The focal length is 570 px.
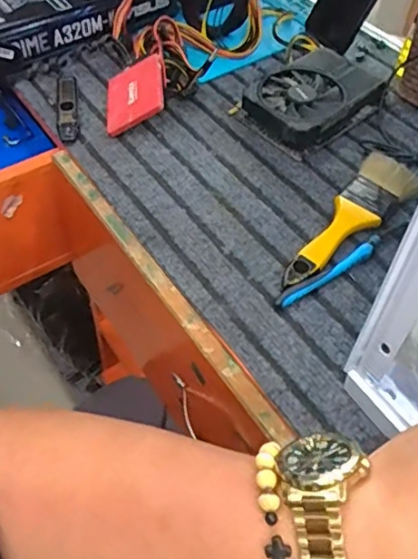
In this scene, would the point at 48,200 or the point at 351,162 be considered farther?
the point at 48,200

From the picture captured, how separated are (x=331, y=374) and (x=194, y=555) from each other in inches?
7.97

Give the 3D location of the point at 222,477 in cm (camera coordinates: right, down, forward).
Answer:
(0.6, 10.0, 30.5)

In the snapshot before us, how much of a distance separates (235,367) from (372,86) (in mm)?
356

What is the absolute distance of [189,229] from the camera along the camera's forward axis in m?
0.530

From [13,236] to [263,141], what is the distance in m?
0.312

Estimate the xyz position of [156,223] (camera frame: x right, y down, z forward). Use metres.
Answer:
(-0.050, -0.054, 0.531)

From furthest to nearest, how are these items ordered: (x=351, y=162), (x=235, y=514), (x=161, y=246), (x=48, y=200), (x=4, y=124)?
(x=4, y=124) > (x=48, y=200) > (x=351, y=162) > (x=161, y=246) > (x=235, y=514)

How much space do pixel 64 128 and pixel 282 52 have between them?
316mm

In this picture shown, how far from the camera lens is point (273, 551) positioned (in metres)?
0.275

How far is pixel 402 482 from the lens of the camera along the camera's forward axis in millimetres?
272

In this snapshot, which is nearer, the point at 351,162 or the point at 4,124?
the point at 351,162

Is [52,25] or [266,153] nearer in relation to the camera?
[266,153]

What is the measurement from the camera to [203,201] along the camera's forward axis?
55.4 centimetres

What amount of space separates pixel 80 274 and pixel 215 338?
0.381m

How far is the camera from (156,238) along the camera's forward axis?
1.706ft

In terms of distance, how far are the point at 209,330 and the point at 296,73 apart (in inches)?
13.55

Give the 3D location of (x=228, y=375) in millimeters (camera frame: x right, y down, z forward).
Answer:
(15, 72, 447)

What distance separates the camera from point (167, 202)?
549mm

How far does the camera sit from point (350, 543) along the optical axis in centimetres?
27.0

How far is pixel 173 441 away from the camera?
330 millimetres

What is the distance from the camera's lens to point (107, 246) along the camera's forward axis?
779 millimetres

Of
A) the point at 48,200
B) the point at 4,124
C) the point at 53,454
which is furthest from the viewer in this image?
the point at 4,124
